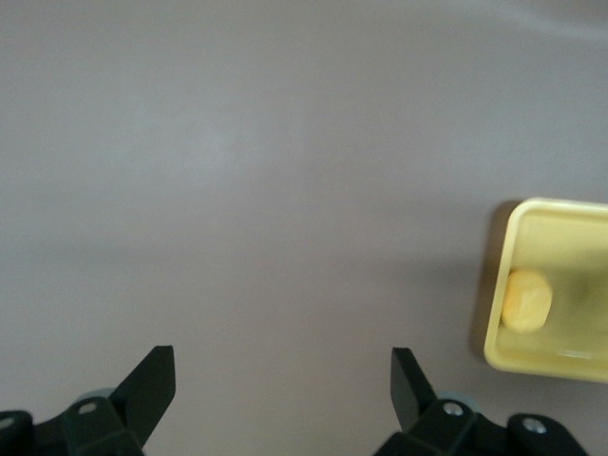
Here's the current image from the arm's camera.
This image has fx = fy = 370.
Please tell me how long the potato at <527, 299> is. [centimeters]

Approximately 9.3 centimeters.

